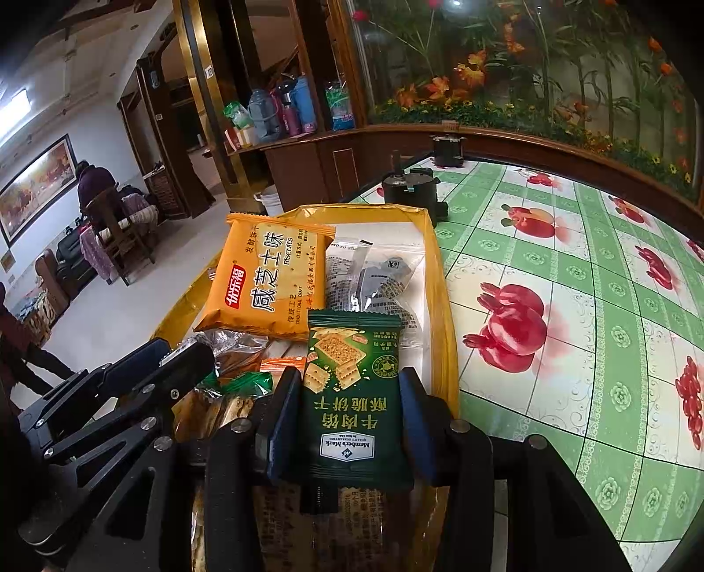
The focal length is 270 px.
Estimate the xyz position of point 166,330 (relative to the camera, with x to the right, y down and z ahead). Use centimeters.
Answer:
(-14.1, 2.1, 17.6)

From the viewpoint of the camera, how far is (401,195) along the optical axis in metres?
0.25

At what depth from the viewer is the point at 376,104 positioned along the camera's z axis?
109.1 cm

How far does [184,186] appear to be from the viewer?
111.57 inches

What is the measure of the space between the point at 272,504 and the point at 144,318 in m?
2.18

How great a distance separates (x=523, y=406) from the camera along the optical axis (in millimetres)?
128

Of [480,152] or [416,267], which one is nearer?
[416,267]

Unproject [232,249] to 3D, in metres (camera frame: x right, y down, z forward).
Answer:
(-0.074, -0.035, 0.160)

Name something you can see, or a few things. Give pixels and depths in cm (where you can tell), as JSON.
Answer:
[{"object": "yellow tray", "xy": [445, 282]}, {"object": "orange biscuit pack", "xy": [264, 282], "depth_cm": 15.4}, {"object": "green biscuit pack", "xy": [354, 396], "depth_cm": 11.0}, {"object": "counter", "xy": [572, 308], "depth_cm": 16.7}]

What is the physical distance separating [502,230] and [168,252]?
3035mm

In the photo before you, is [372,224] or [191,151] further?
[191,151]

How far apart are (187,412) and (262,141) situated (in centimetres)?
169.4

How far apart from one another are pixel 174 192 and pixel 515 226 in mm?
3910

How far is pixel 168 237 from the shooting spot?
275.4 centimetres

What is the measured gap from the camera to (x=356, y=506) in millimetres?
81

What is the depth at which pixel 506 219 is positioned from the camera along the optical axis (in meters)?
0.28

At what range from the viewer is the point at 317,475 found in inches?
3.43

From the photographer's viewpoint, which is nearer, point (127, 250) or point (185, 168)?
point (127, 250)
